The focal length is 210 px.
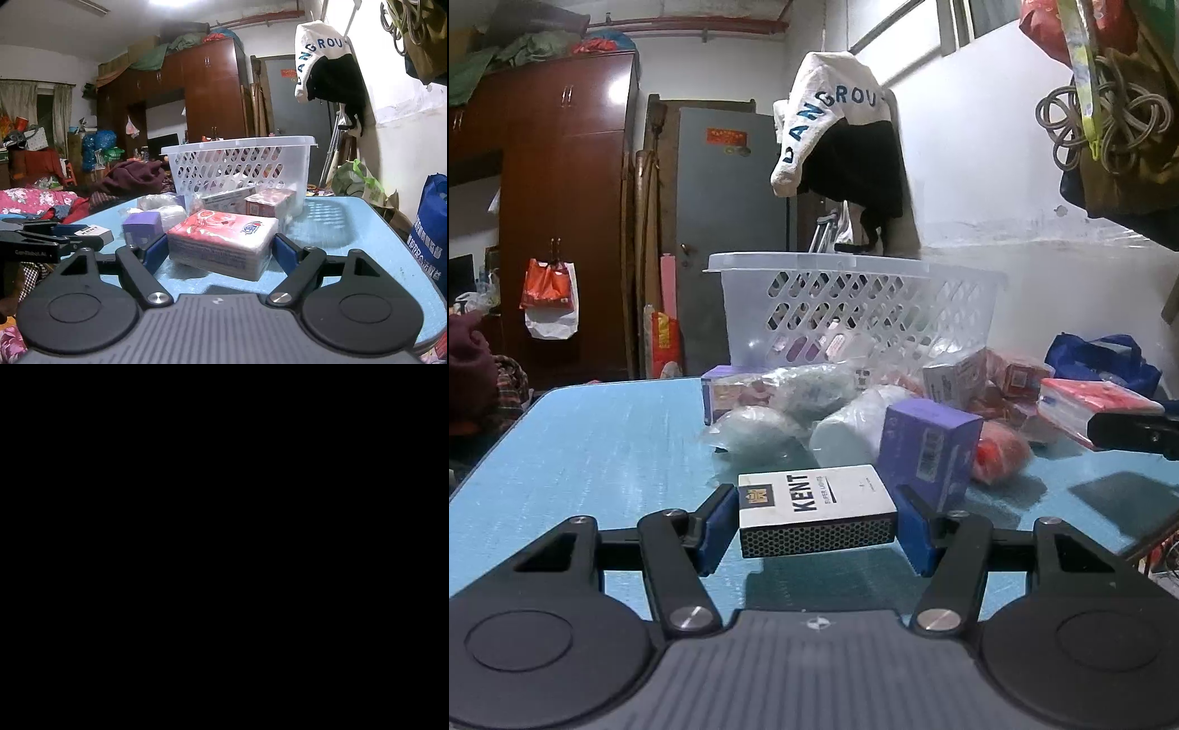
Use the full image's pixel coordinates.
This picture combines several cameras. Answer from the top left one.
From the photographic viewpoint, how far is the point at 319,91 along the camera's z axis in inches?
42.89

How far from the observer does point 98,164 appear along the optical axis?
2892mm

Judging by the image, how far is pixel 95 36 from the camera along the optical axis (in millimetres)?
2413

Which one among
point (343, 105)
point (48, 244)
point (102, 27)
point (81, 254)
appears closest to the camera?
point (81, 254)

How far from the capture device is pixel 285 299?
0.055 metres

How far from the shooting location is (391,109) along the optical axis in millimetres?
703

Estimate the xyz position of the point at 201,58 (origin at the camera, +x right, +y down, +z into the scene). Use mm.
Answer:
(-273, -1705, 2419)

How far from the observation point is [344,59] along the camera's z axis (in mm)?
1010

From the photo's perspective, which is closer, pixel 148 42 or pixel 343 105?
pixel 343 105

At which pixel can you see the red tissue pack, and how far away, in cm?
[224,238], 11.7 cm

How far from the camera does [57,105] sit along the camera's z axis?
2.694 metres

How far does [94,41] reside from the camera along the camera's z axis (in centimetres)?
254.2

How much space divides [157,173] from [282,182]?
1103mm

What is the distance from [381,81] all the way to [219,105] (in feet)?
6.598

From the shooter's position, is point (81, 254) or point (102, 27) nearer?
point (81, 254)

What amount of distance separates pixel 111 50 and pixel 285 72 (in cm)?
327.2

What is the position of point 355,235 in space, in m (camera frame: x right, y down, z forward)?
(0.176, 0.065, 0.227)

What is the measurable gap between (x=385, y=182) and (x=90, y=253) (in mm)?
1248
